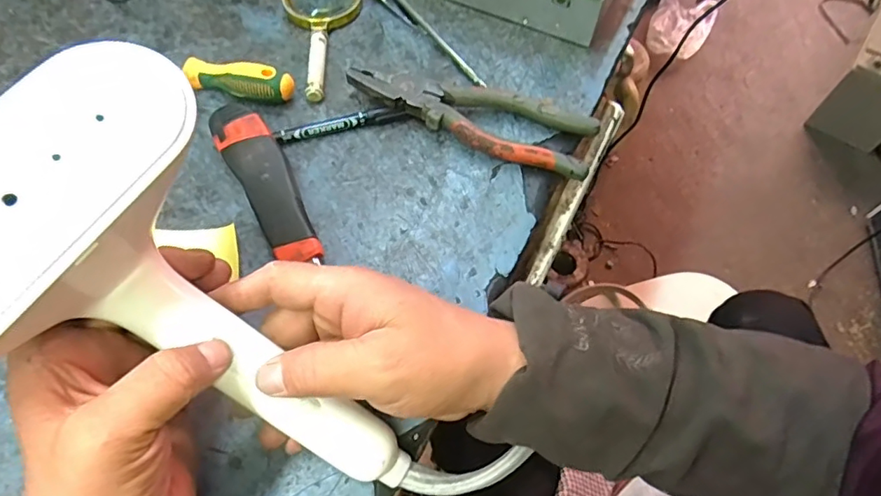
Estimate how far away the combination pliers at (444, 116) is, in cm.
41.3
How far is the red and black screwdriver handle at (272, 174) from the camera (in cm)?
38.8
